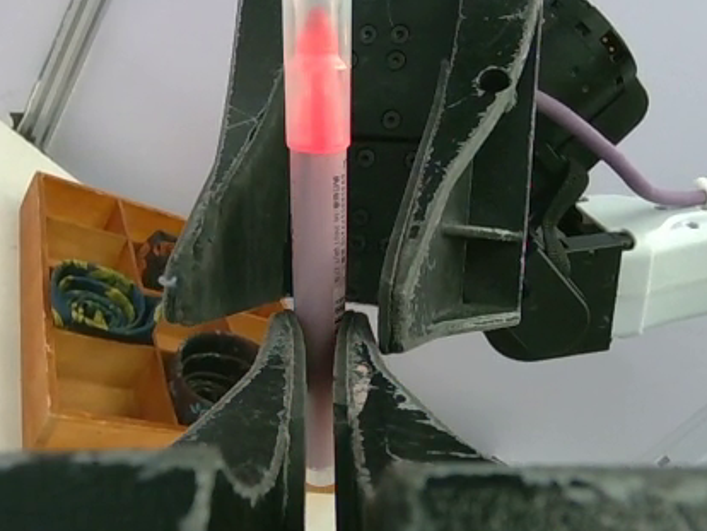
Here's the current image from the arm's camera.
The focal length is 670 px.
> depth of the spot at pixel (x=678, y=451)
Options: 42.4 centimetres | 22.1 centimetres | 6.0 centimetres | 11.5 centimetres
42.4 centimetres
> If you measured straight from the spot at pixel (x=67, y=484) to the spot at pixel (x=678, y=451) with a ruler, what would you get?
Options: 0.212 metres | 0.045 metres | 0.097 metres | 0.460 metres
0.460 metres
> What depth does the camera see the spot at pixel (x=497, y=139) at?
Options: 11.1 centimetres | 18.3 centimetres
18.3 centimetres
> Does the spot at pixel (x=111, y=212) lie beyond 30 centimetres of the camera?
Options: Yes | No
Yes
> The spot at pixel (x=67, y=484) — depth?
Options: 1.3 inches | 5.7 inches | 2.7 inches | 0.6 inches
1.3 inches
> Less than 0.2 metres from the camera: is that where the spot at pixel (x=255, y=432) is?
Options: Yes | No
Yes
